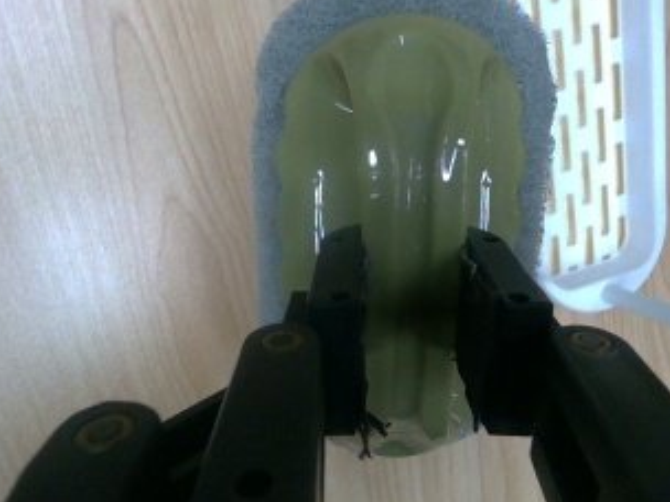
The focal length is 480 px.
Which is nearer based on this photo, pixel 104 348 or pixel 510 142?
pixel 510 142

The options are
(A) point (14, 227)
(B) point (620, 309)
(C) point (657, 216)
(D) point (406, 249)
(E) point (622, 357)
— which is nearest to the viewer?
(E) point (622, 357)

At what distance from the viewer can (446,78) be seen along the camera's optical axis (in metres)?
0.090

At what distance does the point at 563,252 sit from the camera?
200 millimetres

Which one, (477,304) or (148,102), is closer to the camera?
(477,304)

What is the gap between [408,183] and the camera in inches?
3.57

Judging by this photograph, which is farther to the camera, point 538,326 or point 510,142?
point 510,142

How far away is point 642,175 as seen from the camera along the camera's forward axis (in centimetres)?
19.4

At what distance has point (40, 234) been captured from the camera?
6.41 inches

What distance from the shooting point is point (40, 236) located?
0.534 ft

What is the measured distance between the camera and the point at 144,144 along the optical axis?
16.4 centimetres

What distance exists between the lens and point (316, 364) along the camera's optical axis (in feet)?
0.221

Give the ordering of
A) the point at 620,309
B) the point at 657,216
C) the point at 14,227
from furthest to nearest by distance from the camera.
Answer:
the point at 620,309, the point at 657,216, the point at 14,227

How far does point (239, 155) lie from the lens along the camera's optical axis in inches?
6.76

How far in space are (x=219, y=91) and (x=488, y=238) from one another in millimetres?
112

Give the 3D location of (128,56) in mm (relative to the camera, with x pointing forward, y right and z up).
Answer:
(157, -66, 63)

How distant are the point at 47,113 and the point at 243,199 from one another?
0.066m

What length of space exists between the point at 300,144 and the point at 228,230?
8.3cm

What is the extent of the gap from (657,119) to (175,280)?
19.8 centimetres

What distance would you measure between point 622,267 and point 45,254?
22.5cm

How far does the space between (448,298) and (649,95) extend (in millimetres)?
152

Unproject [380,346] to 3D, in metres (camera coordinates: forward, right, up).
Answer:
(0.097, 0.009, -0.019)

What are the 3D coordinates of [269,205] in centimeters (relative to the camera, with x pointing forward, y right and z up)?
(12.0, -1.6, 1.1)
